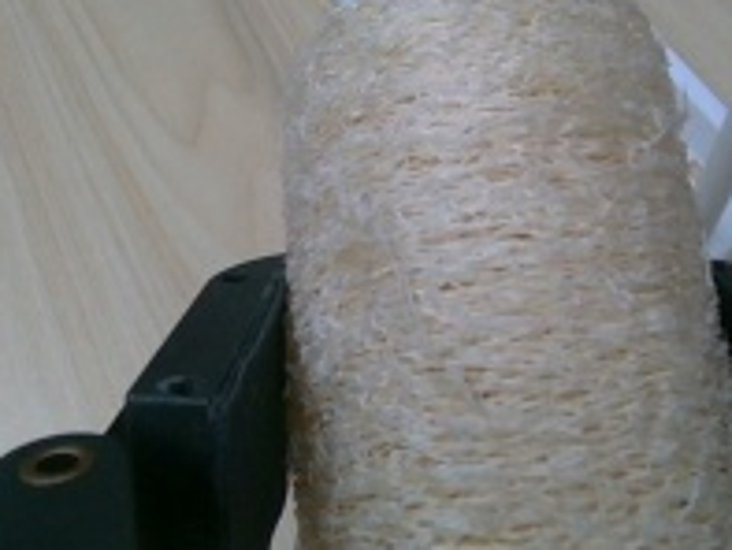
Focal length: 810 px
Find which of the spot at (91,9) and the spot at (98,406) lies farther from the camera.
The spot at (91,9)
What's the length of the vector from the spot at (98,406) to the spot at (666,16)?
195 millimetres
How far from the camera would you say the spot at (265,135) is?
229 millimetres
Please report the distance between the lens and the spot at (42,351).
203 millimetres
